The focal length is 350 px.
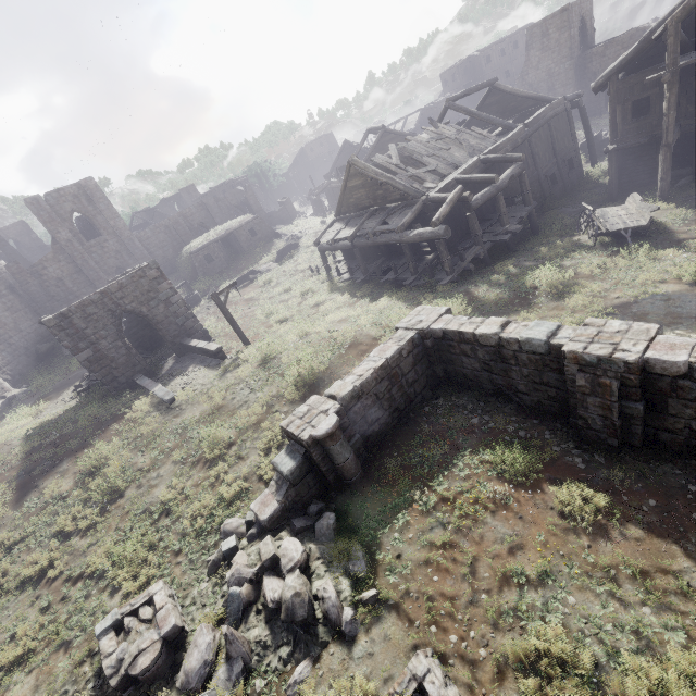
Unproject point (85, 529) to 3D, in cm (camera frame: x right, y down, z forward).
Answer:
(-826, 569, 1095)

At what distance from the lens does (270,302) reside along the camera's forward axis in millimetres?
23594

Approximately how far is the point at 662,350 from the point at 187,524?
11.6 meters

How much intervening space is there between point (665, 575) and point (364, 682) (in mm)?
5060

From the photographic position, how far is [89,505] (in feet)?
38.8

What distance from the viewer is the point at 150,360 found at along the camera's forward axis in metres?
23.0

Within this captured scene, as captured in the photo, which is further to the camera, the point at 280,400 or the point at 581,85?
the point at 581,85

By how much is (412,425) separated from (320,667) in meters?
5.83

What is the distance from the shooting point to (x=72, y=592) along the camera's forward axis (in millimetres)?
9016

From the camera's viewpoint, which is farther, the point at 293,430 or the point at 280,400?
the point at 280,400

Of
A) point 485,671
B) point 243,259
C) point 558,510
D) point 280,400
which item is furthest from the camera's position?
point 243,259

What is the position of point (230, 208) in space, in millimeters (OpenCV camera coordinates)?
(-14495, -17167, 42750)

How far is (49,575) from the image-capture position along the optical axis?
9602 millimetres

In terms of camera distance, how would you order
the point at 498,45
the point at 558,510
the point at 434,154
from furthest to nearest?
the point at 498,45
the point at 434,154
the point at 558,510

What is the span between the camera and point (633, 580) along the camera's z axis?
5.64 m

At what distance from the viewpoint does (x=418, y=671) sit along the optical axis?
538 centimetres

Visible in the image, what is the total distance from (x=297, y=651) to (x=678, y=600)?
6172 mm

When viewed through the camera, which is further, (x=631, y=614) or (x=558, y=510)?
(x=558, y=510)

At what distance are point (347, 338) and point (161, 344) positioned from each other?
1681 cm

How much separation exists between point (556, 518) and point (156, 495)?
444 inches

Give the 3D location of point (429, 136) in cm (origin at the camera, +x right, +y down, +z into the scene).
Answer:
(508, -1327, 2183)

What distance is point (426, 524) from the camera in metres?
7.54

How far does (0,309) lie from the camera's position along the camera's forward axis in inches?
1112
